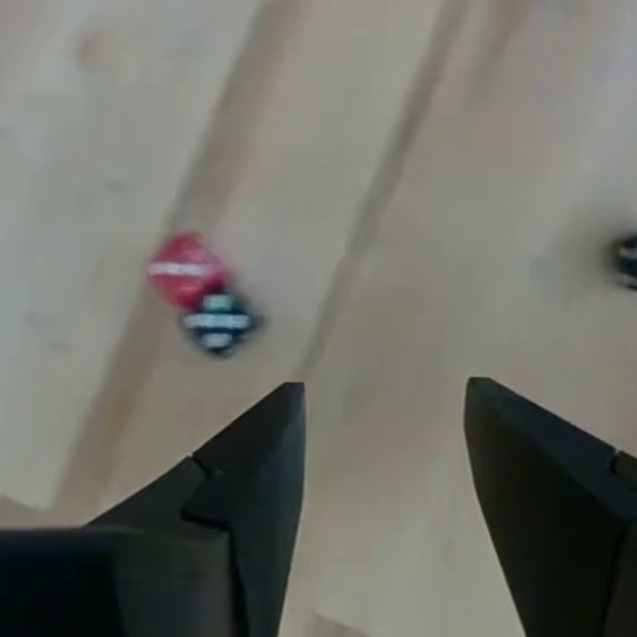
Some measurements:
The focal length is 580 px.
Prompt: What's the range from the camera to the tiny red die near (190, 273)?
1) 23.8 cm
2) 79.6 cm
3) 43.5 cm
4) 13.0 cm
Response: 4

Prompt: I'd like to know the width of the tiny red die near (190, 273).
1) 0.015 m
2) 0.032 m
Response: 1

